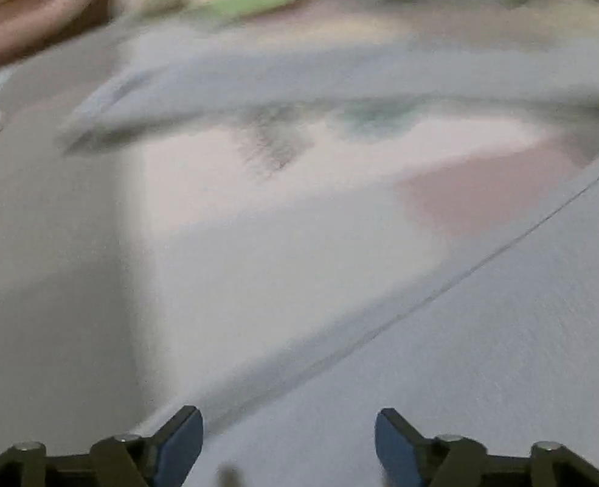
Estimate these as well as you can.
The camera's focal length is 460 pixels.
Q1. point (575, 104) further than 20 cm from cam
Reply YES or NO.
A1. YES

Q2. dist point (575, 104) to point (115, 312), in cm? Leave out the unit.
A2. 42.8

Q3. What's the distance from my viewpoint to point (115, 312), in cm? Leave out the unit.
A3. 24.1

